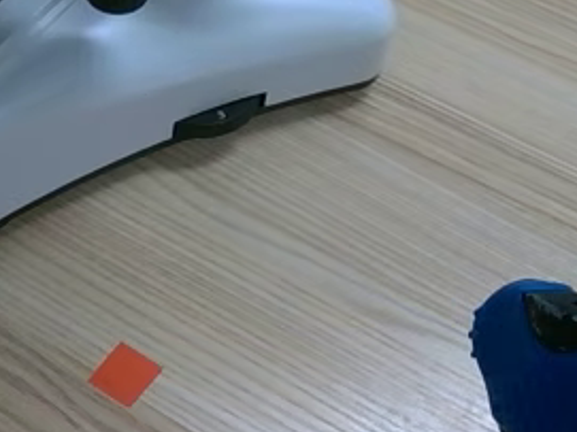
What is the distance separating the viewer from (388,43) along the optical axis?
1.217 feet

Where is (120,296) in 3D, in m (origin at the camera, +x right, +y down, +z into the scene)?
(-0.063, 0.030, 0.309)

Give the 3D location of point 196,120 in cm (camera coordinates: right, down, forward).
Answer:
(-3.7, -3.7, 33.2)

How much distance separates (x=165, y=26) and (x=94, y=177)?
0.223 ft

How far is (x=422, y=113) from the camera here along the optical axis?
38.6 cm

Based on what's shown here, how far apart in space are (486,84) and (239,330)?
17.8 cm

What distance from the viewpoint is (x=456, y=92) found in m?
0.40

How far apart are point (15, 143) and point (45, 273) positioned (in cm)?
5.5

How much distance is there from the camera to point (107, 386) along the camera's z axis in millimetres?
288

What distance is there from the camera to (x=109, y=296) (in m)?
0.31

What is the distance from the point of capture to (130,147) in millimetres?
322

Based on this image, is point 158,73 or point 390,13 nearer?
point 158,73

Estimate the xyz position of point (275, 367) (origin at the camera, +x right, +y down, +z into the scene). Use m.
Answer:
(-0.005, 0.056, 0.303)

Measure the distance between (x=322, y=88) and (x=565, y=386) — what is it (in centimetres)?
28.1

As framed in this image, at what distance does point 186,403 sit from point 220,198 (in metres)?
0.09

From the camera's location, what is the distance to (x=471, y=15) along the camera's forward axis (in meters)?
0.43

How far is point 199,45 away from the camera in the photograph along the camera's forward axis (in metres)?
0.32

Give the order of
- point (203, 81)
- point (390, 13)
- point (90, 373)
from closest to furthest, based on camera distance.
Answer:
1. point (90, 373)
2. point (203, 81)
3. point (390, 13)

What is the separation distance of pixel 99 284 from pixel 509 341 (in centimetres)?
22.6

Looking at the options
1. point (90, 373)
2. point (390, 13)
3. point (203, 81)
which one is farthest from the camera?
point (390, 13)

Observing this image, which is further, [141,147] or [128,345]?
[141,147]

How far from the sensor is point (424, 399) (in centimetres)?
30.5

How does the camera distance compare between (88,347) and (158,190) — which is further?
(158,190)
